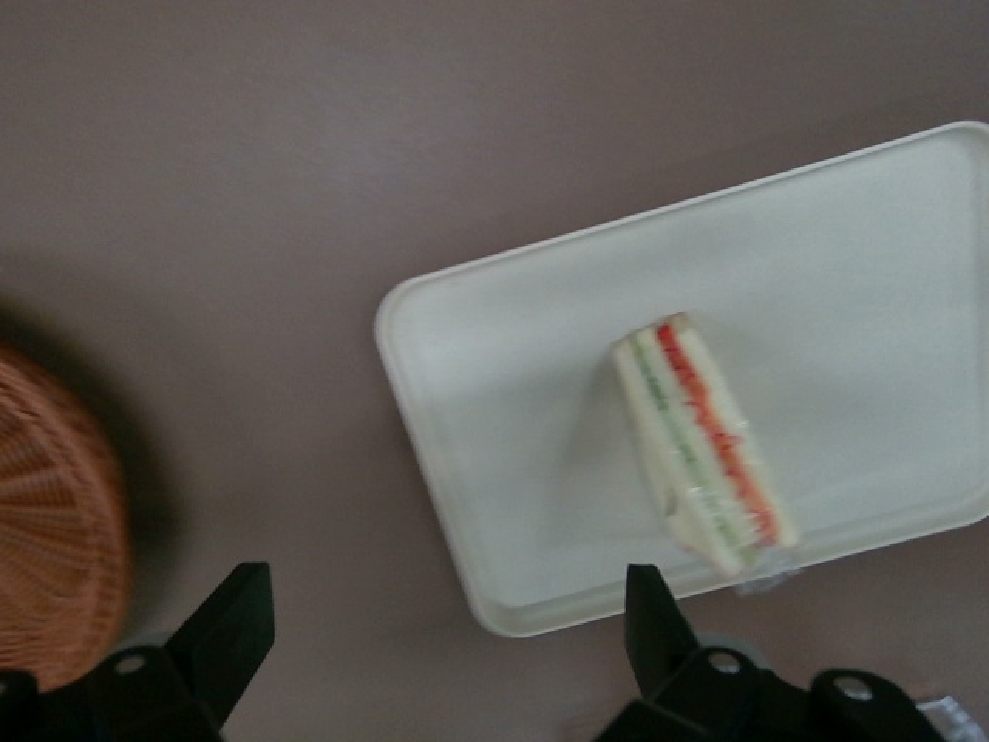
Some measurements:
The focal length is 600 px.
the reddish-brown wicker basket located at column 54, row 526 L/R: left
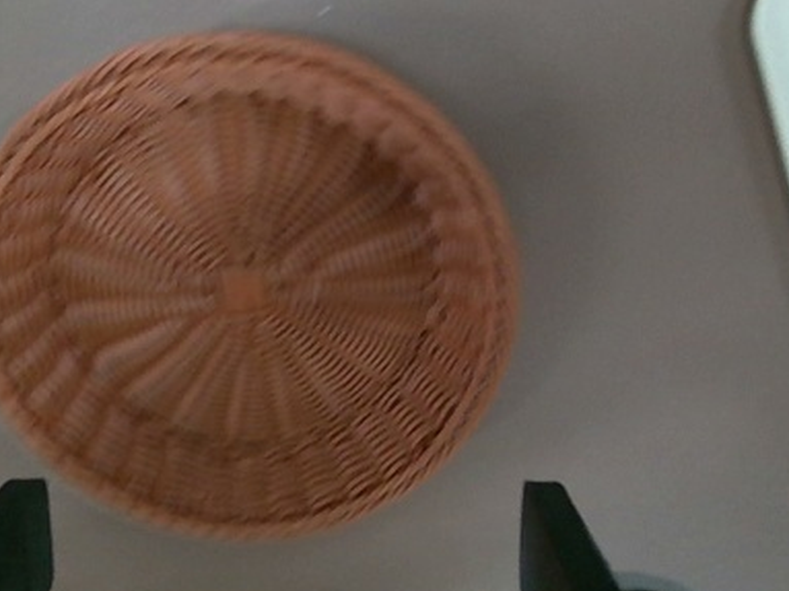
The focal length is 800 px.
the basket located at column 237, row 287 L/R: left
